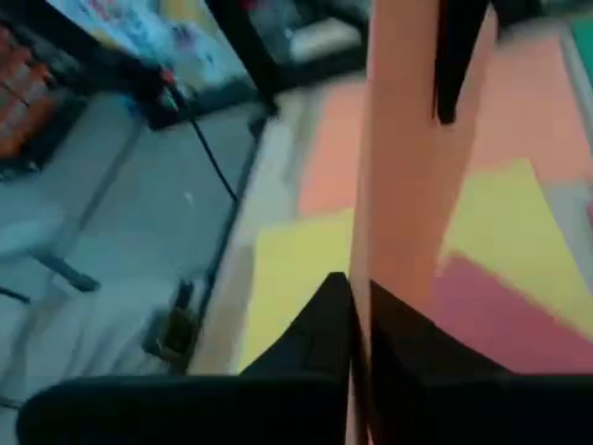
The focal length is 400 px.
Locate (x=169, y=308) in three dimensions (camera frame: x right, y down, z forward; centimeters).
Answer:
(-13.1, 8.9, 42.1)

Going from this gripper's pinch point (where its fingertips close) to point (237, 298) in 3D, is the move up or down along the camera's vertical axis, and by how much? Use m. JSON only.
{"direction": "down", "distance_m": 0.066}

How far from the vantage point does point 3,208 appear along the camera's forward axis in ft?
9.76

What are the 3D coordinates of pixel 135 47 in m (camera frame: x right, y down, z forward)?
(-0.918, -0.999, 2.319)

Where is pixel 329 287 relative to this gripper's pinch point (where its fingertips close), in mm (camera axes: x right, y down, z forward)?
(-8, -4, -17)

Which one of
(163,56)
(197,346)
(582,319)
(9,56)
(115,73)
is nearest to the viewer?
(582,319)

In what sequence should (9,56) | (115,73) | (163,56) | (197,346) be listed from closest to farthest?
(197,346)
(115,73)
(163,56)
(9,56)

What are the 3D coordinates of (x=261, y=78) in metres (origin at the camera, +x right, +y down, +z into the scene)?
(-0.056, -0.233, 0.653)

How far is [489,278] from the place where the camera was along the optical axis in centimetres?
32.8

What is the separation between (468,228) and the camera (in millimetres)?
367

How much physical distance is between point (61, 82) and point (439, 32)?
12.880 feet

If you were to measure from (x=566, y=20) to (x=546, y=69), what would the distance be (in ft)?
0.29

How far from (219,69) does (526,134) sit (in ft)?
7.41

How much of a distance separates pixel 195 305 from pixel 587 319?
37.1 centimetres

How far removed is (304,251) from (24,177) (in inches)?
137.17

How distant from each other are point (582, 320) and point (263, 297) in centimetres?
28.6

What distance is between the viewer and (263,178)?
557 mm

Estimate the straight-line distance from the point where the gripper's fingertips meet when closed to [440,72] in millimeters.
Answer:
76

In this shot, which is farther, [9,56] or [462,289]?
[9,56]

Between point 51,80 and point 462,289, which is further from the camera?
point 51,80

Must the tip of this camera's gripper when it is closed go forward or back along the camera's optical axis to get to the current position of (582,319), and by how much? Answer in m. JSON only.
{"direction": "forward", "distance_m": 0.170}

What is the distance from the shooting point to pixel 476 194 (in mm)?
385

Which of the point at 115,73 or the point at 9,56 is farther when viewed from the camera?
the point at 9,56

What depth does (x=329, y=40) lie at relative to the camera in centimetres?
67.2

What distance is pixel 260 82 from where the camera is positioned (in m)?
0.66

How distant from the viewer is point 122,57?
69.3 centimetres

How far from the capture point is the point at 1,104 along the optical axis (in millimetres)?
3045
